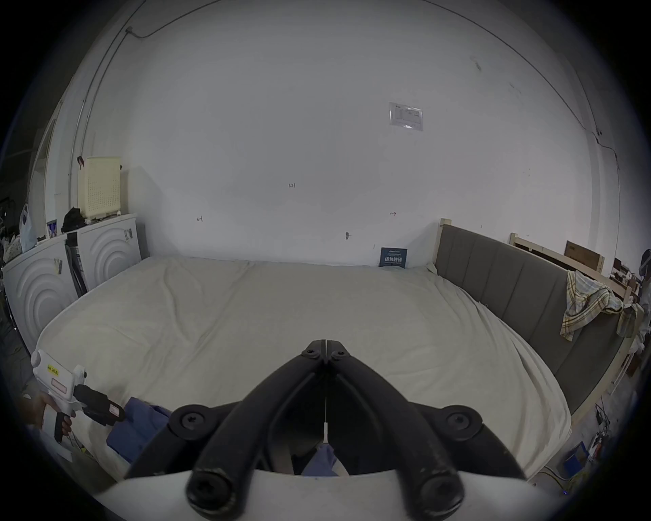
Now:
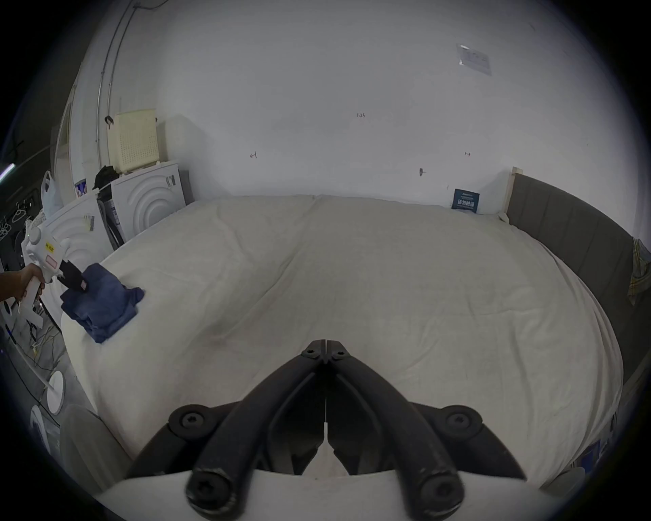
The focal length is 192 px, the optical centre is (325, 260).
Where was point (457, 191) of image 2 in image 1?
[383, 250]
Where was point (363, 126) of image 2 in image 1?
[294, 195]
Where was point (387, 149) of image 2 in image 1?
[315, 217]
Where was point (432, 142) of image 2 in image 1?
[357, 207]
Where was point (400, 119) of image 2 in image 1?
[328, 187]
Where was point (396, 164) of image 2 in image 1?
[323, 230]
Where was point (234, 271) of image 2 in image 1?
[169, 338]
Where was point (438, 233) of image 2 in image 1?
[347, 300]
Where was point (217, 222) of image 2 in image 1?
[162, 287]
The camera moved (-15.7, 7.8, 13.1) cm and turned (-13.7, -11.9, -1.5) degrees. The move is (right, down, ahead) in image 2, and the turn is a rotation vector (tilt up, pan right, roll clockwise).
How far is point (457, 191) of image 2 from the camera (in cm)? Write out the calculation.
Same point in image 1: (383, 250)
Lens distortion: too large to triangulate
Estimated depth ~ 89.7 cm
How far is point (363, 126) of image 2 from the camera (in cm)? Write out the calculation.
Same point in image 1: (294, 195)
Lens distortion: too large to triangulate
Estimated depth ~ 83.7 cm
